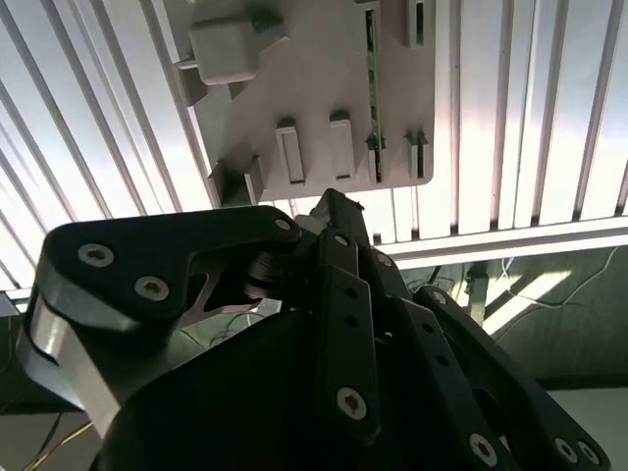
Operator: I need to know if the spot at pixel (403, 92) is closer than 220mm to the camera.
Robot: No.
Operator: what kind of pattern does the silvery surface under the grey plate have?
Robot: parallel grooves or ridges
Operator: what is distance of the ram near (372, 88) to the camera
Tell me briefly.
Robot: 316mm from the camera.
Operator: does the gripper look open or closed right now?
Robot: looks closed
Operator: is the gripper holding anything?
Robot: nothing that i can see
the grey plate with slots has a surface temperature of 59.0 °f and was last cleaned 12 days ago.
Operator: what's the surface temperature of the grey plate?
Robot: the grey plate's surface temperature is 59.0 °f.
